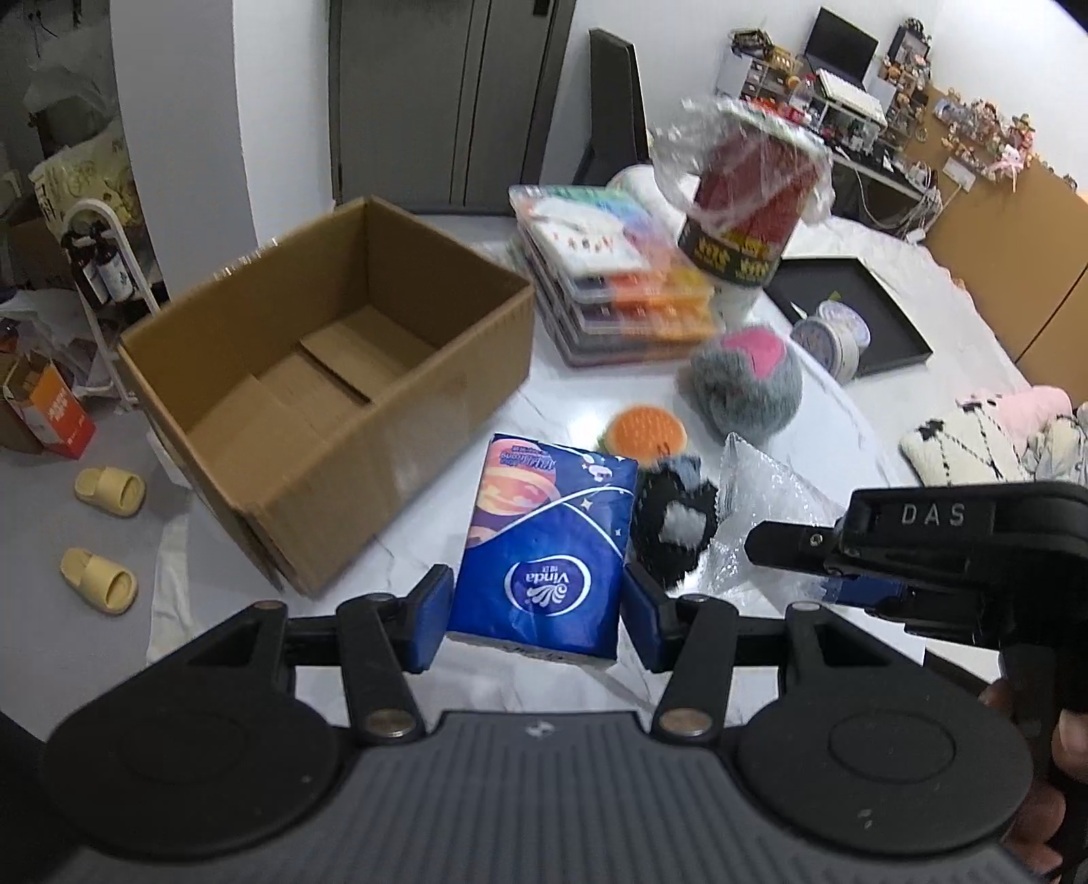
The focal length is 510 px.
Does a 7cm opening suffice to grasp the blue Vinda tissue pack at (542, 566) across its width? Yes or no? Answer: yes
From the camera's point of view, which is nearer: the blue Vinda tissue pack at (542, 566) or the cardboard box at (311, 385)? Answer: the blue Vinda tissue pack
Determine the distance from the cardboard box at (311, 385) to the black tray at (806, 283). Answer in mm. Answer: 1129mm
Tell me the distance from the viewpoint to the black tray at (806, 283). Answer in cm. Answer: 103.7cm
